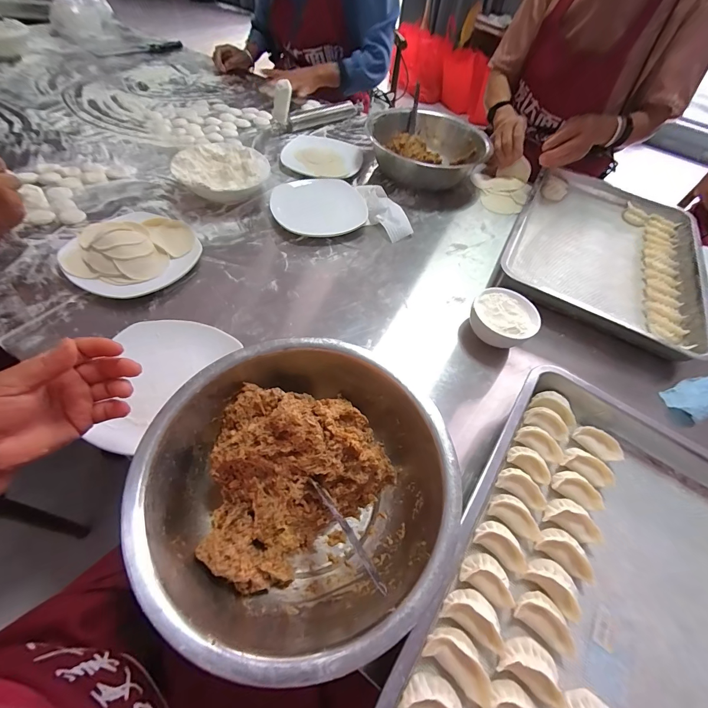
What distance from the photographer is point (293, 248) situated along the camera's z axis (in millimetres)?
597

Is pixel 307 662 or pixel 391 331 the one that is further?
pixel 391 331

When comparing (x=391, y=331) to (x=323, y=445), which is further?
(x=391, y=331)

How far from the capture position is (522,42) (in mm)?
761

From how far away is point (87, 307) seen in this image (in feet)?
1.503

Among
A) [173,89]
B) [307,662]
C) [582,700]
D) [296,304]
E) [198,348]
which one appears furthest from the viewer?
[173,89]

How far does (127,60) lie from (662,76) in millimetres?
1256

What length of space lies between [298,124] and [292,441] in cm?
83.3

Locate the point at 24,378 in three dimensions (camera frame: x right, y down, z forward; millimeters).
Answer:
(-247, 18, 250)

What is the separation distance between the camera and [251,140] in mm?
803

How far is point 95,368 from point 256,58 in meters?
1.167

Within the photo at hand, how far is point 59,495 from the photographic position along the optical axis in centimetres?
80.1

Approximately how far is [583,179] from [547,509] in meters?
0.795

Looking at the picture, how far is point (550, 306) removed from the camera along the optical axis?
0.555m

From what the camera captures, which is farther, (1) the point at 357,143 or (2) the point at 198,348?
(1) the point at 357,143

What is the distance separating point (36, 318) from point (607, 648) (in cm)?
73.5

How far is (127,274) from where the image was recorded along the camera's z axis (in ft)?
1.570

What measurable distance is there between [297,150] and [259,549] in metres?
0.802

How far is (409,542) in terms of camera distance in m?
0.308

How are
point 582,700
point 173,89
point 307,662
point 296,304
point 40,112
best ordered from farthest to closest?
point 173,89 > point 40,112 > point 296,304 > point 582,700 > point 307,662

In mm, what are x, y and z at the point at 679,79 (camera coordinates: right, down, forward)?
(646, -543, 660)

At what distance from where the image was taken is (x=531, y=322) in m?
0.484

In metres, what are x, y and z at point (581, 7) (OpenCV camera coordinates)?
(0.456, -0.694, 0.668)
